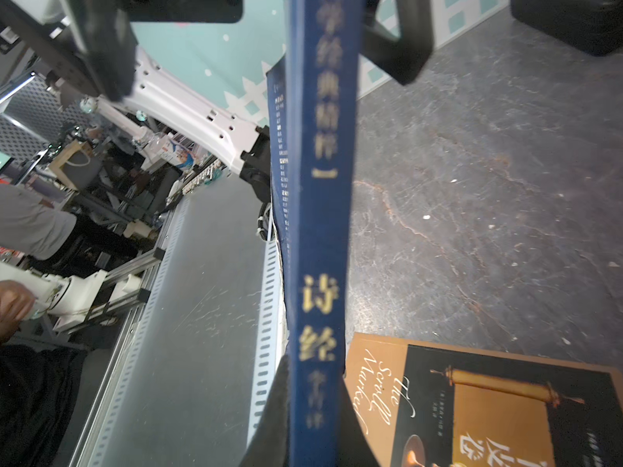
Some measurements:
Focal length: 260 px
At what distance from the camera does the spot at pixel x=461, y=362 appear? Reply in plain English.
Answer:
Along the camera's viewing axis, the spot at pixel x=461, y=362 is 236mm out.
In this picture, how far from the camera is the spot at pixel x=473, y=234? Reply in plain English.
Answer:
The spot at pixel x=473, y=234 lies at roughly 303mm from the camera.
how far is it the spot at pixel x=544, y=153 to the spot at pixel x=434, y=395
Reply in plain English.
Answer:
From the spot at pixel x=544, y=153 to the spot at pixel x=434, y=395 it is 282mm.
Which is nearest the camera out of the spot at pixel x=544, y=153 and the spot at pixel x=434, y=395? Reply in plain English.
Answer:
Weighing the spot at pixel x=544, y=153 against the spot at pixel x=434, y=395 for camera distance, the nearer is the spot at pixel x=434, y=395.
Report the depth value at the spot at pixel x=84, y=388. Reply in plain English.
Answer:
By my estimate, the spot at pixel x=84, y=388 is 623mm from the camera.
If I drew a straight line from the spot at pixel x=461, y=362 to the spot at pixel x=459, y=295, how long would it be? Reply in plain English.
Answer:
The estimated distance from the spot at pixel x=459, y=295 to the spot at pixel x=461, y=362 is 69mm.
